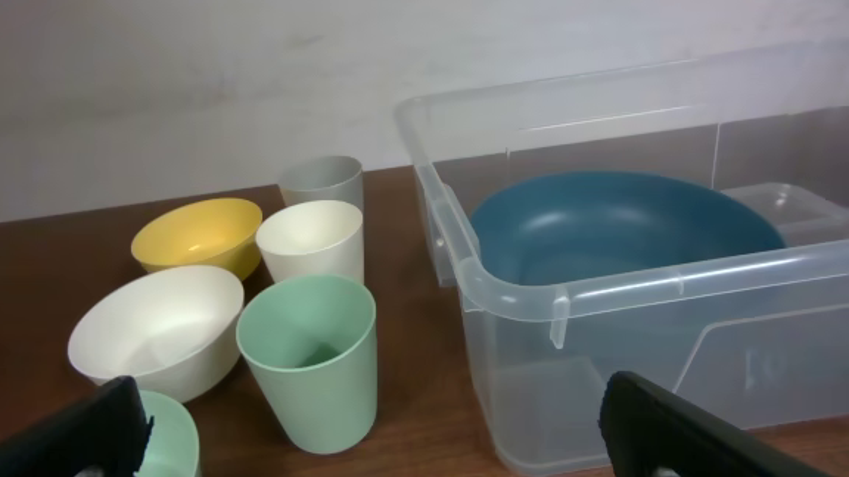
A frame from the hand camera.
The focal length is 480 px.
- Which direction, right or left, would you tug the container at (725, 326) to get it farther from the middle of the image?
- right
- Which half of a mirrored copy of this photo contains the part of the blue bowl at (572, 227), right or left?
- left
